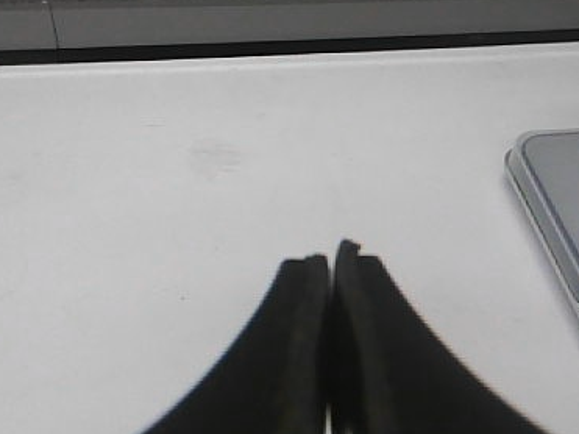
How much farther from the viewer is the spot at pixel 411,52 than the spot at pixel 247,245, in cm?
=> 16.3cm
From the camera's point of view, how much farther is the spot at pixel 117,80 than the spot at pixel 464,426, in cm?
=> 54.2cm
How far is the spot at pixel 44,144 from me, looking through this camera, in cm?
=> 55.8cm
